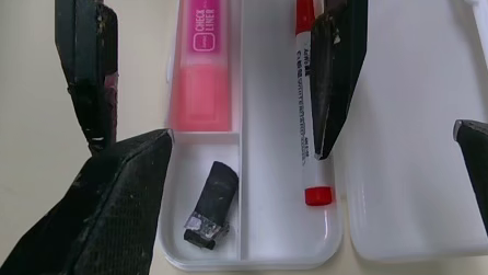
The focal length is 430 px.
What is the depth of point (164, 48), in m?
0.25
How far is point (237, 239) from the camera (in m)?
0.20
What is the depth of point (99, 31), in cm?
12.5
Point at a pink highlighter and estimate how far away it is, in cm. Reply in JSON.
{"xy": [201, 62], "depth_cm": 22.7}
